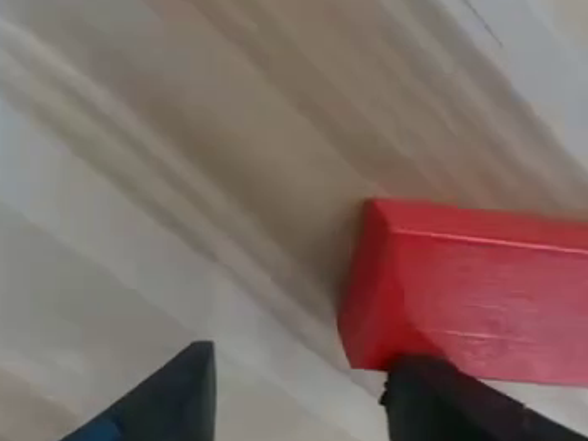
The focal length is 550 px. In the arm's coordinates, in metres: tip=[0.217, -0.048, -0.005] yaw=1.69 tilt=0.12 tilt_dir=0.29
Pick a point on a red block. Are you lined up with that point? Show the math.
Red block: pixel (517, 291)
Going straight down, the gripper lands at: (303, 335)
Gap right in the picture ≈ 0.036 m
Gap up in the picture ≈ 0.020 m
Picture right, in the arm's axes = (cos(yaw), sin(yaw)) = (cos(1.69), sin(1.69)) = (-0.119, 0.993)
Picture up, in the arm's axes = (-sin(yaw), cos(yaw)) = (-0.993, -0.119)
Move = gap right × picture right + gap up × picture up = 0.036 × (-0.119, 0.993) + 0.020 × (-0.993, -0.119) = (-0.024, 0.033) m
New position = tip + move = (0.217, -0.048) + (-0.024, 0.033) = (0.193, -0.015) m
Length of the move = √((-0.024)² + 0.033²) = 0.041 m
Lined up (within 0.02 m)? 0.041 ≥ 0.02, so no
